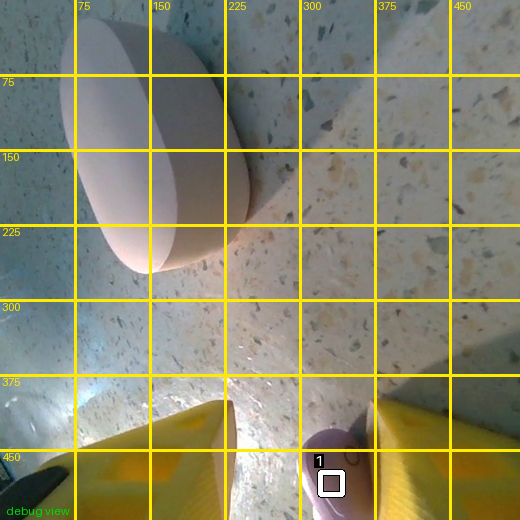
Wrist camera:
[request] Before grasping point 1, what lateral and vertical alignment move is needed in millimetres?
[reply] Right by 7 mm / down by 11 mm.
